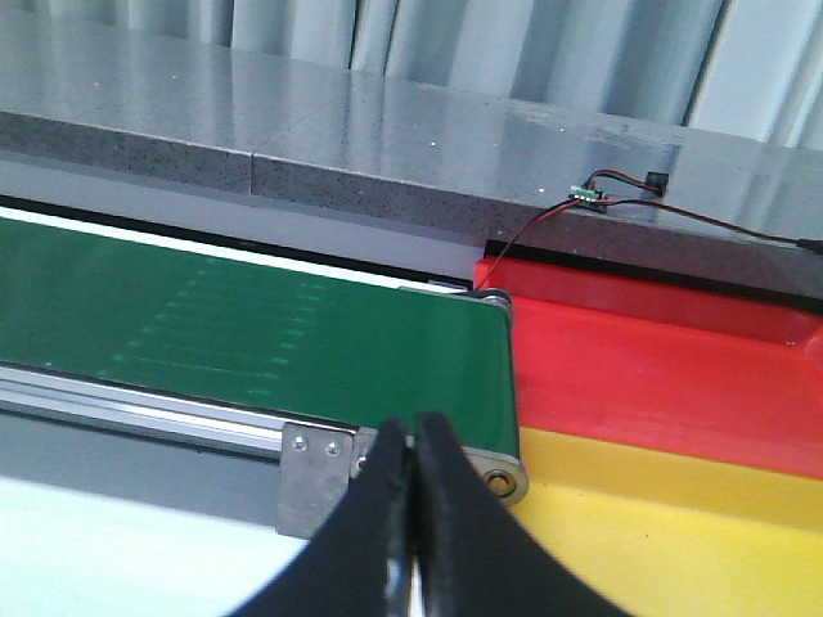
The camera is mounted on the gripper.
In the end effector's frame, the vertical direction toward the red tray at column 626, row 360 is down.
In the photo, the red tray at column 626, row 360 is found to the right of the gripper.
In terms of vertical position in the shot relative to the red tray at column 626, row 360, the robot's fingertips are further down.
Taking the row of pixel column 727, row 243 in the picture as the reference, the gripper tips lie below it.
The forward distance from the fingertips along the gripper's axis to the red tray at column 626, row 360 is 37.2 cm.
